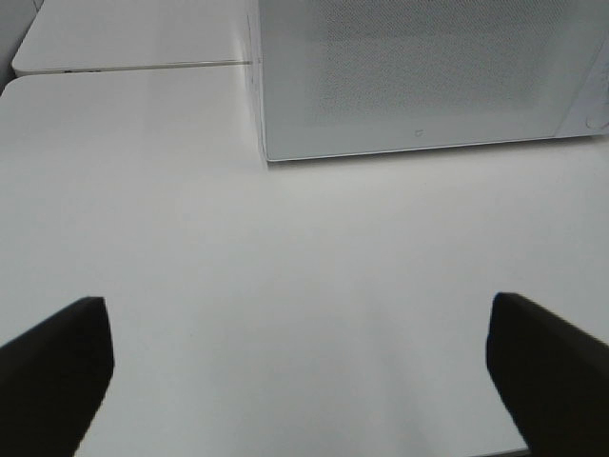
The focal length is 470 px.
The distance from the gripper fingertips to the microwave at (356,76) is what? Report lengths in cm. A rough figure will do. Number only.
37
